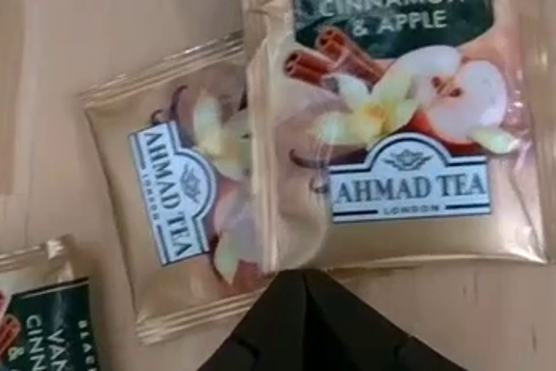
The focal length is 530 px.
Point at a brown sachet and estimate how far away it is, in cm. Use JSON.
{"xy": [398, 68], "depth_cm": 11.0}
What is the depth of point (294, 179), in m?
0.11
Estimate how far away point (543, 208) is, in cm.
10.7
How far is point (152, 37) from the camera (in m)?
0.14
